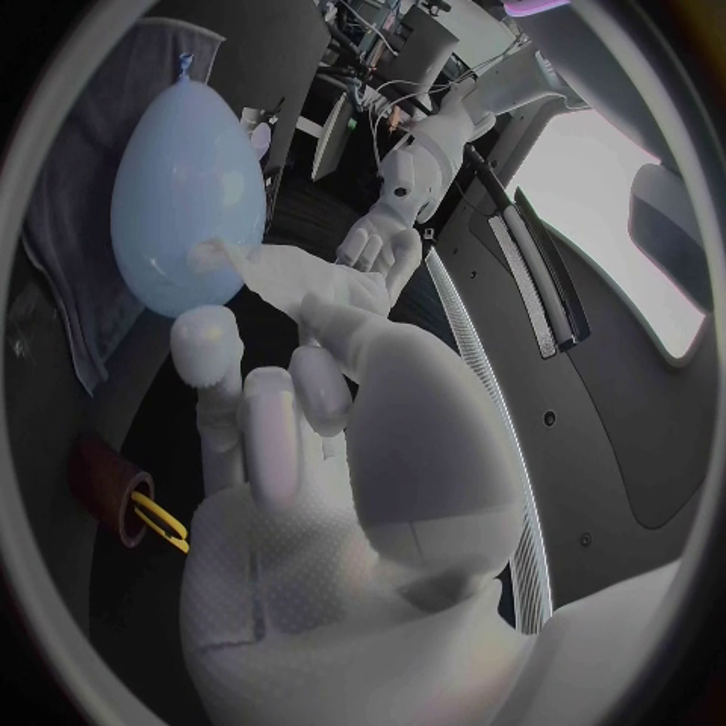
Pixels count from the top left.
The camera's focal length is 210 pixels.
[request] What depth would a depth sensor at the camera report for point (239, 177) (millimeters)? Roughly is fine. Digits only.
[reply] 141
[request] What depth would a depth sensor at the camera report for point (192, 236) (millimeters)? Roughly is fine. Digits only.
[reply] 121
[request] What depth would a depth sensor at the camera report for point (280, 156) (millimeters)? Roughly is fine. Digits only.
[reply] 466
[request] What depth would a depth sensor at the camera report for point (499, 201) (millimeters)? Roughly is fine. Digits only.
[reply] 439
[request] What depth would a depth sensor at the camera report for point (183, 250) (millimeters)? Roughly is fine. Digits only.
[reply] 120
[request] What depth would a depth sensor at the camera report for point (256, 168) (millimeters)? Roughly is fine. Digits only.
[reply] 165
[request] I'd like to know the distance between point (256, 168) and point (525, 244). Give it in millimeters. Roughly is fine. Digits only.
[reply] 600
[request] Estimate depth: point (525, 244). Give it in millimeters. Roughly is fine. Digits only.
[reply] 393
